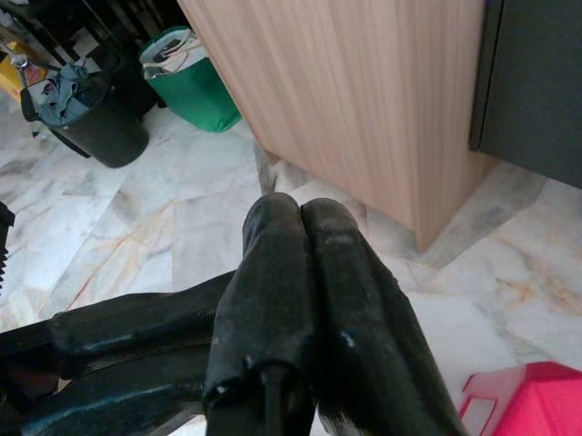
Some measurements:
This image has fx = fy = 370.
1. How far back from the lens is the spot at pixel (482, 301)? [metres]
Approximately 0.742 m.
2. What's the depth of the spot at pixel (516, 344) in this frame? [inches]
Approximately 26.7 in.
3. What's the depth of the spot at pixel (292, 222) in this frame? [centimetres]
Approximately 7.2 cm.
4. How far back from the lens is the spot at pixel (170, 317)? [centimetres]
Approximately 8.3 cm.
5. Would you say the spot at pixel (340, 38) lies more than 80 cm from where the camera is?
Nope.
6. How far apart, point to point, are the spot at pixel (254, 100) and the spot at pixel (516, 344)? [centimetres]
Approximately 76.4 cm.
